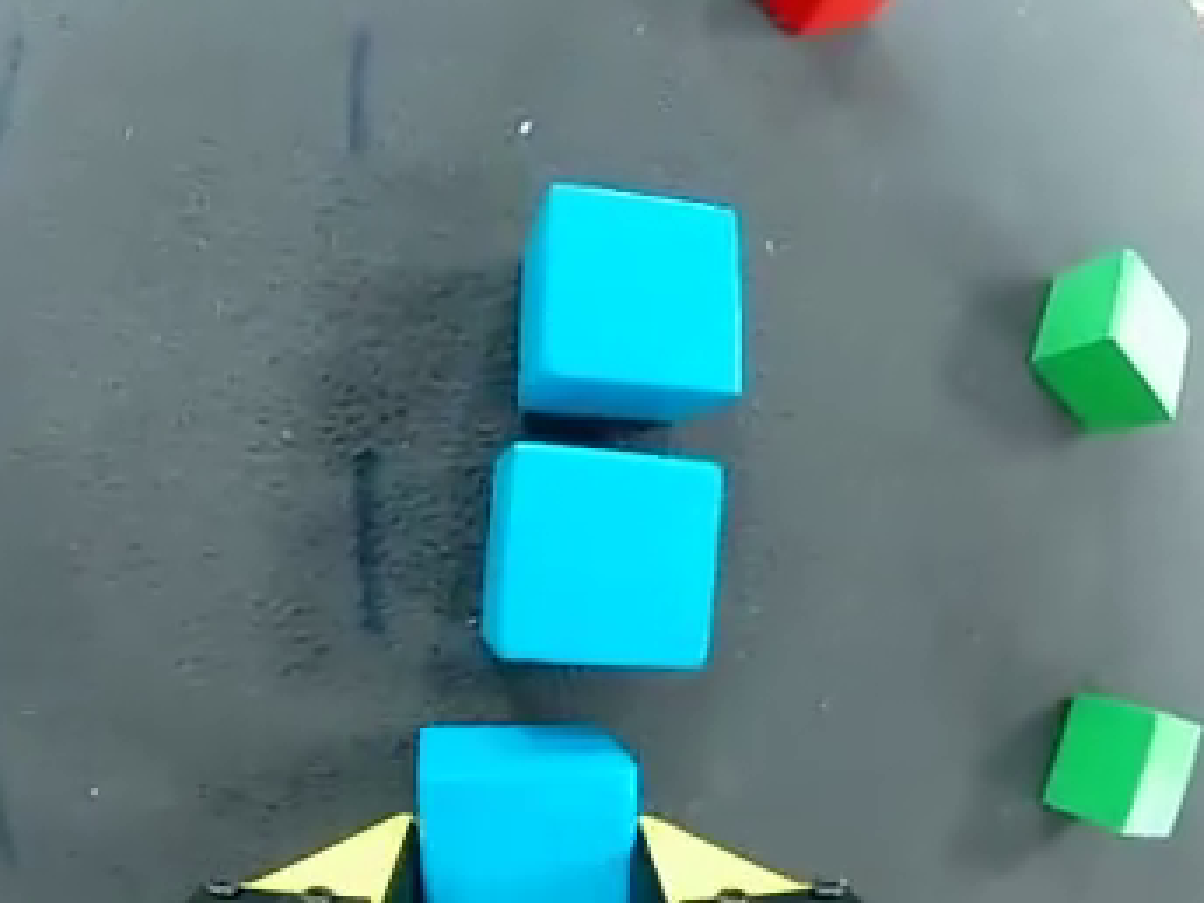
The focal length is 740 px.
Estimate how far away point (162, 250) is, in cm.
11.8
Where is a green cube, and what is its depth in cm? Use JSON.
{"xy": [1125, 761], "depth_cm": 12.4}
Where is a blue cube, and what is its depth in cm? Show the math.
Pixel: (603, 533)
Edges: (594, 663), (610, 453)
Apparent span = √((610 − 594)² + (663 − 453)²) = 211 px
Real span ≈ 2.9 cm
Depth = focal length × real span ÷ apparent span = 740 × 2.9 ÷ 211 = 10.2 cm
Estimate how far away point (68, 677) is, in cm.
11.6
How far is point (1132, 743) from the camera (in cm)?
12.4
